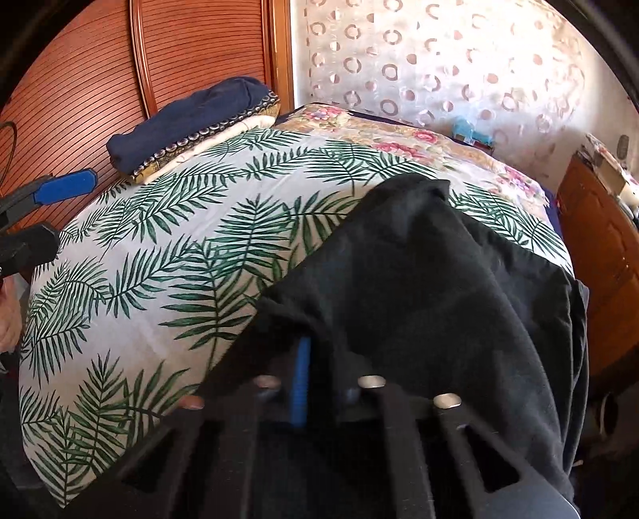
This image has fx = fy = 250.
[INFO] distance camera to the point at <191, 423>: 60 mm
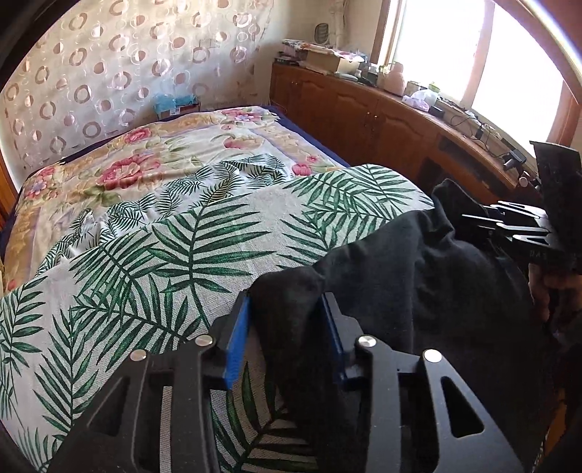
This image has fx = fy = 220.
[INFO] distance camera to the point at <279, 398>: 95 mm
